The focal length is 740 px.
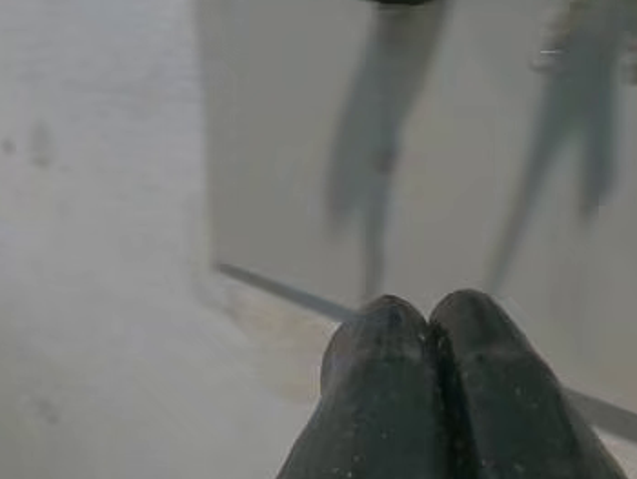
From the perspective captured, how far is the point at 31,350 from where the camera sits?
514 mm

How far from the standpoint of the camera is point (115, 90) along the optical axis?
0.358 meters

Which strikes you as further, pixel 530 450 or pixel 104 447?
pixel 104 447

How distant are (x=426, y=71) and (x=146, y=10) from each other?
0.152 m

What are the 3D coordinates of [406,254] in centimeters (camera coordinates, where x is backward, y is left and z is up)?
(-25.1, -3.0, -0.5)

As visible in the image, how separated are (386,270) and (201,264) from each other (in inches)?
4.59

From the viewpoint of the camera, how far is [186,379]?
382mm

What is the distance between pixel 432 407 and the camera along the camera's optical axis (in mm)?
71

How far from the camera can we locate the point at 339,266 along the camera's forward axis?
0.909 feet

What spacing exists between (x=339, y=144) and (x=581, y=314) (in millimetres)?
101

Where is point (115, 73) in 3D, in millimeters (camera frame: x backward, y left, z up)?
(-354, 93, 76)

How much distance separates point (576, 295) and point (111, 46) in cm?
24.3

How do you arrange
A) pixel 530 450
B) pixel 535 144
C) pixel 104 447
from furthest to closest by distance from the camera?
pixel 104 447 → pixel 535 144 → pixel 530 450

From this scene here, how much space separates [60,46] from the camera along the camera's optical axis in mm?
384

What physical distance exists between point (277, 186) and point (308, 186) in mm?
18

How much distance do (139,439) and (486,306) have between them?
38.7cm

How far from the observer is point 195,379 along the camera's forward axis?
14.82 inches

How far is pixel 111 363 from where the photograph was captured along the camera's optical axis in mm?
437

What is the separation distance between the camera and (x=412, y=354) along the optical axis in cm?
7.8

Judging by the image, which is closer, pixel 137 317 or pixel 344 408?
pixel 344 408

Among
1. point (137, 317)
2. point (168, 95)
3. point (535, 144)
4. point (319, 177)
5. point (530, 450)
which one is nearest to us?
point (530, 450)

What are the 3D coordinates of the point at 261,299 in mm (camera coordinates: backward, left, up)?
(-320, 24, -26)

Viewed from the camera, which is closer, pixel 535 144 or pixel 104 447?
pixel 535 144
